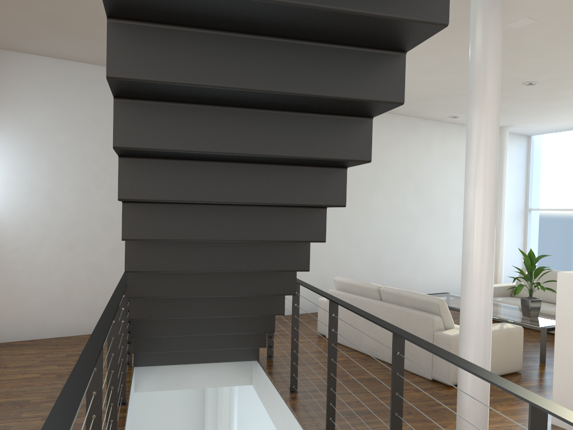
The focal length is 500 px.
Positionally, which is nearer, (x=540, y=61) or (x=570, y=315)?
(x=570, y=315)

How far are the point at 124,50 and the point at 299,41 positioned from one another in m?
0.52

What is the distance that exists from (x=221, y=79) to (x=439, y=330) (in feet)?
8.51

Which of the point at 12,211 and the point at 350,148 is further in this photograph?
the point at 12,211

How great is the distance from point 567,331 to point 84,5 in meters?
3.44

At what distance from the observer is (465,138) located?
6883 millimetres

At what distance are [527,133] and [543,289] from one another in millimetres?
4026

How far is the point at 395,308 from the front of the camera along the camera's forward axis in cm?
373

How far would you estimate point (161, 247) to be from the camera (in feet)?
7.86

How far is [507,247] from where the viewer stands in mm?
7439

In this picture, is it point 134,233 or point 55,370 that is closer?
point 134,233

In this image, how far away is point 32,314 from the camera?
13.8ft

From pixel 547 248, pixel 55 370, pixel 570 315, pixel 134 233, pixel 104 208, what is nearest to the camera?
pixel 134 233

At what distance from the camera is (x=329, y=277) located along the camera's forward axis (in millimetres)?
5790

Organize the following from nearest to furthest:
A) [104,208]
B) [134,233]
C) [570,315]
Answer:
[134,233], [570,315], [104,208]

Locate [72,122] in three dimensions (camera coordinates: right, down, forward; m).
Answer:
(-1.87, -0.92, 4.32)

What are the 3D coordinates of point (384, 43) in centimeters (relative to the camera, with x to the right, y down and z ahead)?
(30, -57, 153)

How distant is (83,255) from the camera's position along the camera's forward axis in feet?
14.5

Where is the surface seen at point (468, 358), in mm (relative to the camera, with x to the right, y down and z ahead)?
(872, 622, 2375)

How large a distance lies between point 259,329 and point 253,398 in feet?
7.53

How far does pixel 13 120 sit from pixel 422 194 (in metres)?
4.71

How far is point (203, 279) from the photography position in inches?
106

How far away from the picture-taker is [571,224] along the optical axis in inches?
279
